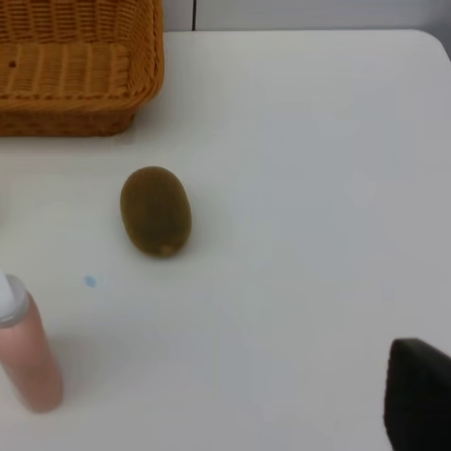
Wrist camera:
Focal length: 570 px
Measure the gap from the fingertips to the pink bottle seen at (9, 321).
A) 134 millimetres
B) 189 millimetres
B
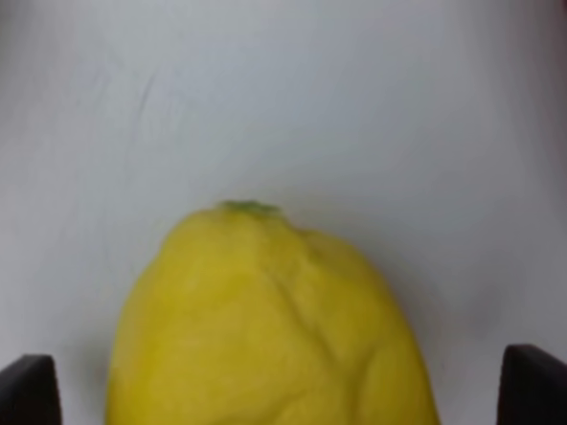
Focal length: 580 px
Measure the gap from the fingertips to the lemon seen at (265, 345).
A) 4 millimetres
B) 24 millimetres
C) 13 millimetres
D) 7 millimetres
B
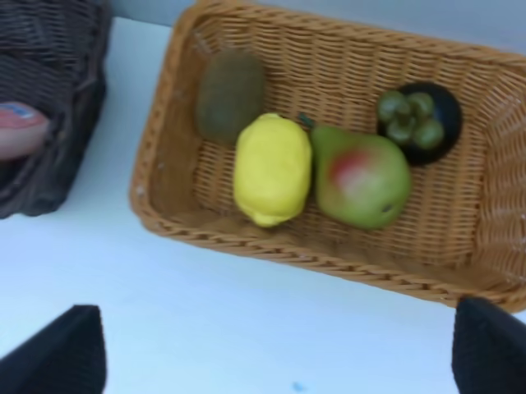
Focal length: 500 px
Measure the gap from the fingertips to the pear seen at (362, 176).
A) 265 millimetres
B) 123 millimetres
A
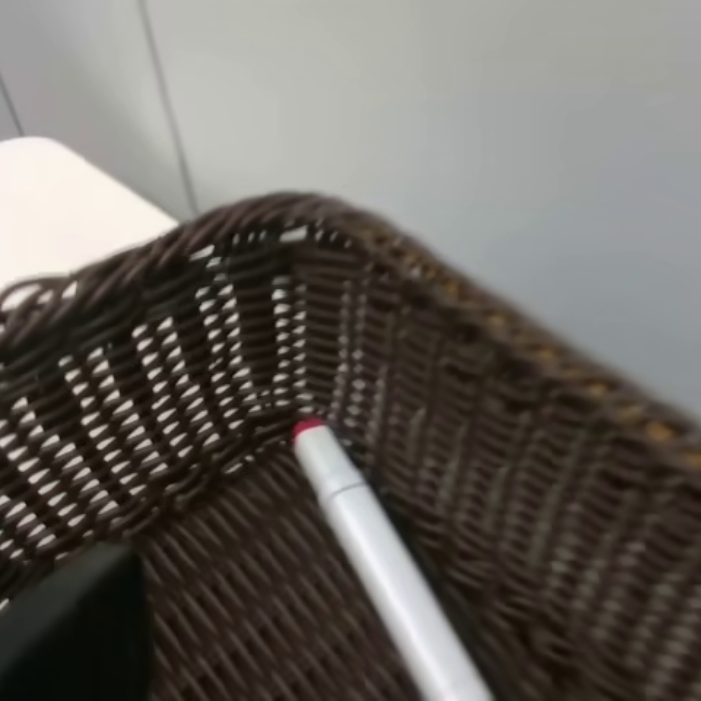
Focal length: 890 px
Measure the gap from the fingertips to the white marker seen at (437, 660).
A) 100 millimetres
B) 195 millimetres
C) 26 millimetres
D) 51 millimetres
B
